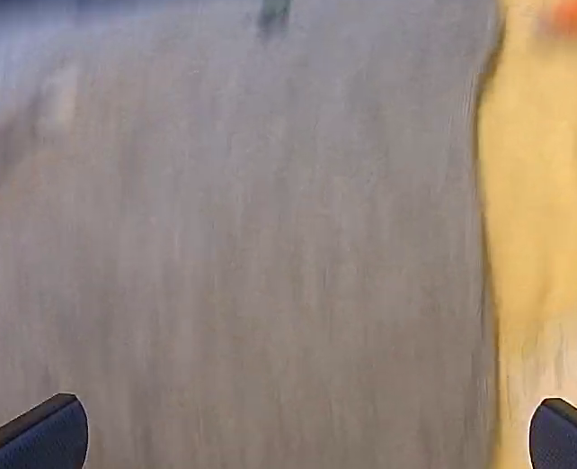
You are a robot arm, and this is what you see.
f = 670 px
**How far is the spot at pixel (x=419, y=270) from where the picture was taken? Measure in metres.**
Roughly 0.221 metres

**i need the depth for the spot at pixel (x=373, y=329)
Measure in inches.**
Roughly 8.2 inches

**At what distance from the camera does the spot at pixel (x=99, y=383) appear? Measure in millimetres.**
Roughly 212 millimetres

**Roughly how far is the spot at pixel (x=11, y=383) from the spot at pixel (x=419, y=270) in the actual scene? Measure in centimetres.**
Roughly 14.7 centimetres

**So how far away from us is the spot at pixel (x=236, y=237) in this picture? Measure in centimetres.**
Roughly 24.8 centimetres

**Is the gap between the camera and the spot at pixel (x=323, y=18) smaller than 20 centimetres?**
No

